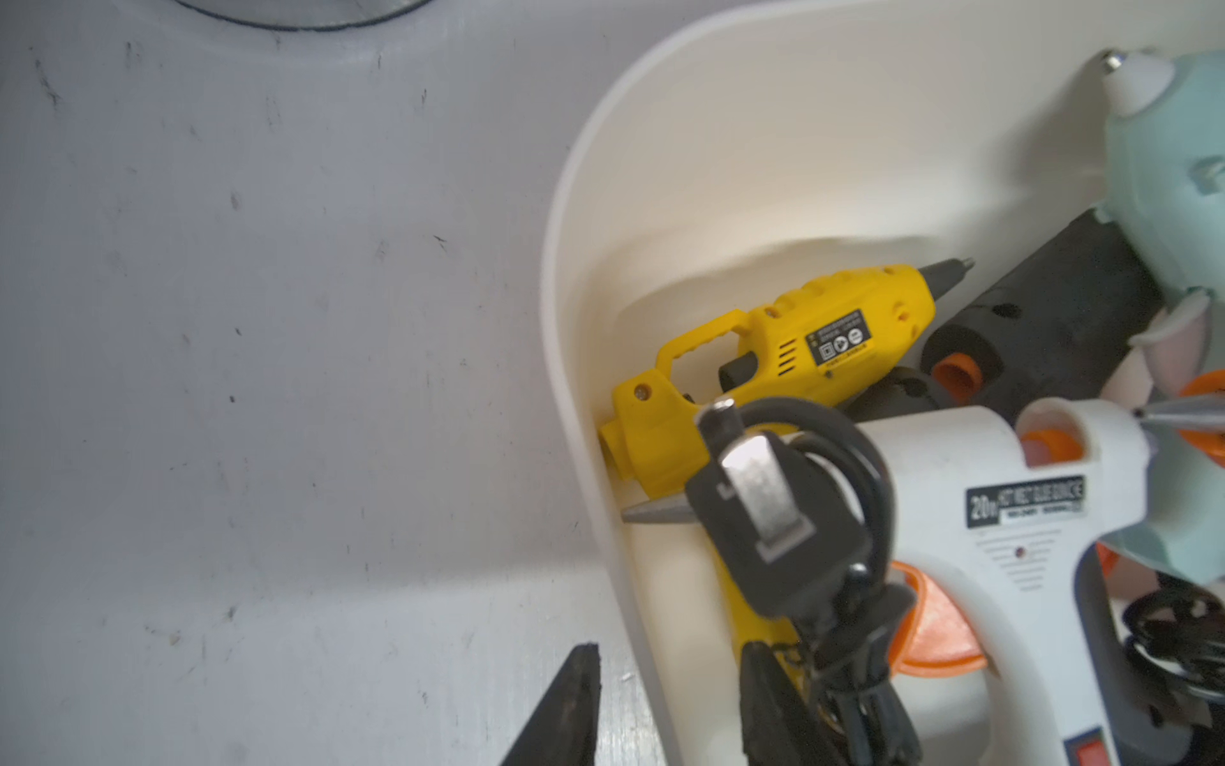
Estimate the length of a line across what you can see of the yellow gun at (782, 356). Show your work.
True size ≈ 11.8 cm
Edge pixels: (608, 453), (958, 259)
Apparent size = sqrt((958 - 608)^2 + (453 - 259)^2) = 400 px
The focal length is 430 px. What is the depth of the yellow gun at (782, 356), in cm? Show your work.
Depth = focal length * true size / apparent size = 430 * 11.8 / 400 = 12.7 cm
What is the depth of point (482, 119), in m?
0.15
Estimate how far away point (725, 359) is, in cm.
13.9
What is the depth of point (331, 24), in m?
0.14
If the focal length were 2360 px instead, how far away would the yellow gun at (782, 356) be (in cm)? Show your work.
Depth = focal length * true size / apparent size = 2360 * 11.8 / 400 = 69.6 cm
